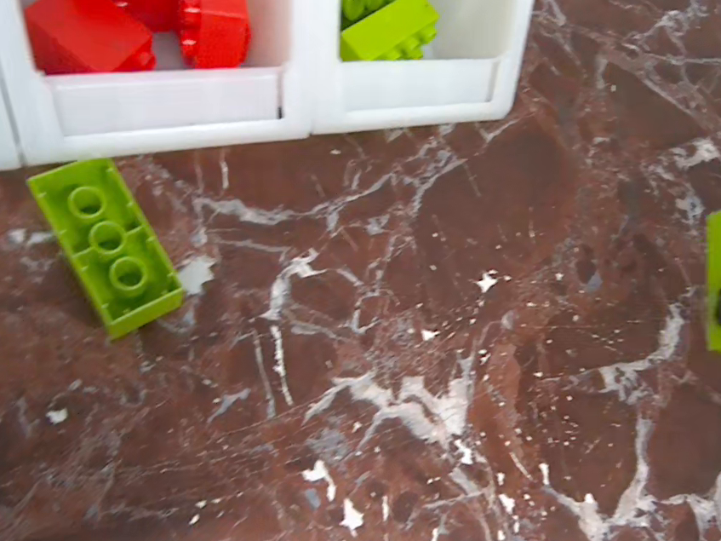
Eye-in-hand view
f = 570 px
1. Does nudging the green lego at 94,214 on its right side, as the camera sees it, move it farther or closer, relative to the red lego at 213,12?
farther
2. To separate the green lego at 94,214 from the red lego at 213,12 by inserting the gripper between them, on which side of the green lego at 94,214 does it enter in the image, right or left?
right
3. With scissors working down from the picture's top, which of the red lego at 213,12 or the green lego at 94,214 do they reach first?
the red lego
